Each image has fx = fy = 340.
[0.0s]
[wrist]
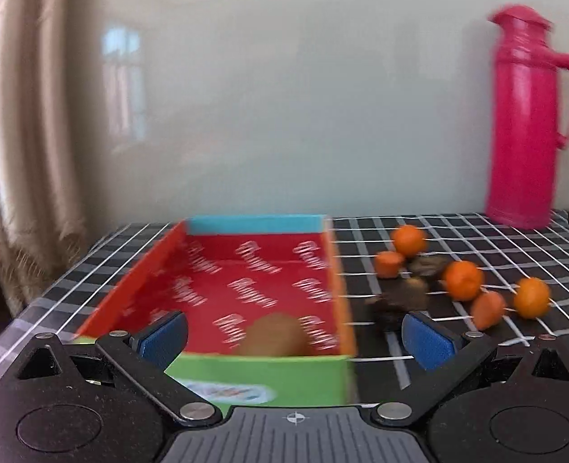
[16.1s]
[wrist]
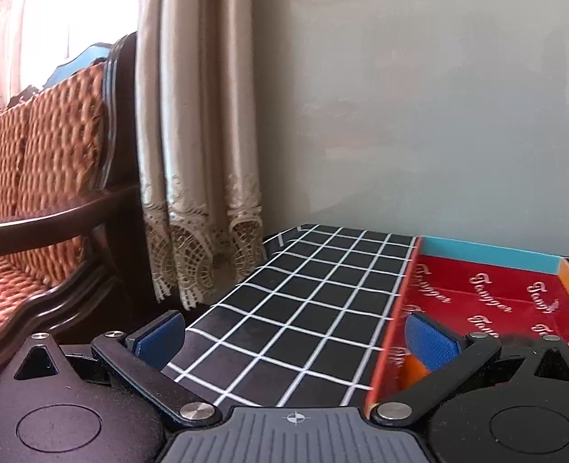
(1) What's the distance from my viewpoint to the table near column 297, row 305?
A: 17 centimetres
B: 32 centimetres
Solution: B
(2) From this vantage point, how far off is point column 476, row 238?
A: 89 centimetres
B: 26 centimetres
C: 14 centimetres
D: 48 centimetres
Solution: D
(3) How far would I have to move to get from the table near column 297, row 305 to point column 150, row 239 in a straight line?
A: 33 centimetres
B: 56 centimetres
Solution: A
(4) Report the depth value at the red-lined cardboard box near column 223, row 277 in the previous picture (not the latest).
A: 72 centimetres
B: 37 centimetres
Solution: B
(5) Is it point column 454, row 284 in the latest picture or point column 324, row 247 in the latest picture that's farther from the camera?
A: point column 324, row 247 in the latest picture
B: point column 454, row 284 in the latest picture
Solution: A
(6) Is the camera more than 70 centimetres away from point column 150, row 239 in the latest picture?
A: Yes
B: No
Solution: B
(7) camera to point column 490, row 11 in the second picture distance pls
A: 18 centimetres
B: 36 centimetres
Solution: B
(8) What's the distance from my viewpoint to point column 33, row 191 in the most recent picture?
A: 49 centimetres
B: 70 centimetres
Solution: B
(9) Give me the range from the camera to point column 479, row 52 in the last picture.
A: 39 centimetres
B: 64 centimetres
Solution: A
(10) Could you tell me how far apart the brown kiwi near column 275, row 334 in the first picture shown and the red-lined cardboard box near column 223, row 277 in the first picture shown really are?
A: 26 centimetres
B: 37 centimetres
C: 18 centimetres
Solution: C
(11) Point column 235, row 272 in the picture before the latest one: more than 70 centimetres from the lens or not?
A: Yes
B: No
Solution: B
